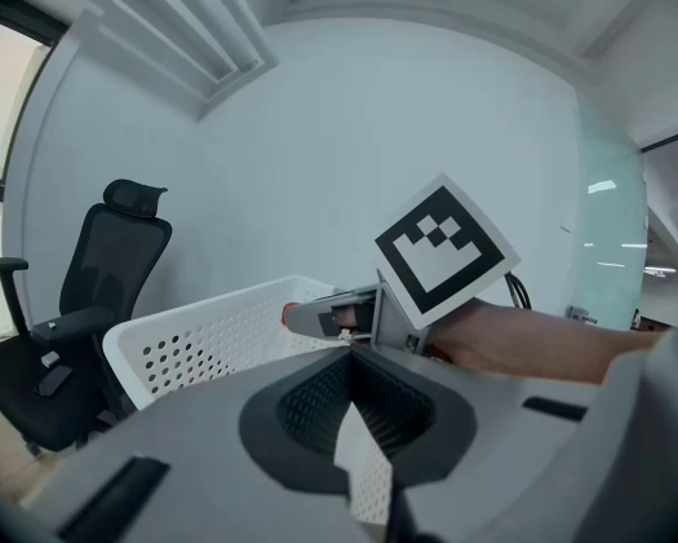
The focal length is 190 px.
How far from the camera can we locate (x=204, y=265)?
1.018 m

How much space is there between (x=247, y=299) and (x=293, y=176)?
0.776 meters

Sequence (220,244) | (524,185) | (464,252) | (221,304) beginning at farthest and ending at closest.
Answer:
1. (220,244)
2. (524,185)
3. (221,304)
4. (464,252)

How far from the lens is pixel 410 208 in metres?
0.100

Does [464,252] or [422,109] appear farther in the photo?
[422,109]

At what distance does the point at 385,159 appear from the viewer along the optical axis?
2.542 feet

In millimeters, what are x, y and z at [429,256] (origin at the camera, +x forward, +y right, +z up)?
(95, 47, 7)

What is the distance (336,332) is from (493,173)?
3.369ft

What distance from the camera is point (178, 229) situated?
1.038m

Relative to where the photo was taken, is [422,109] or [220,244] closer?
[422,109]

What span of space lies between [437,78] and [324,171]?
0.811 metres

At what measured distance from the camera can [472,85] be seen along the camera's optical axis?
62.5 cm

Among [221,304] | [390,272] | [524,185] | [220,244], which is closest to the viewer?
[390,272]

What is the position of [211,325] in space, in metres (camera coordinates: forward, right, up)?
(0.213, -0.153, -0.067)

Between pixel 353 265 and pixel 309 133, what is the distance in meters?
0.690

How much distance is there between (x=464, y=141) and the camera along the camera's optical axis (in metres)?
0.690

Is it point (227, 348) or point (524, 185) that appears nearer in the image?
point (227, 348)

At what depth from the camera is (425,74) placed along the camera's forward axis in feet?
2.188

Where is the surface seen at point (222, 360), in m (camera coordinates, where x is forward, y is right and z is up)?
(0.241, -0.160, -0.124)

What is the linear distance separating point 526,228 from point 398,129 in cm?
78.0

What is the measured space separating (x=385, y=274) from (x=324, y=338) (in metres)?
0.078

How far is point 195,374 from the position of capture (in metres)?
0.191

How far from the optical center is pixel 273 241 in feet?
3.010
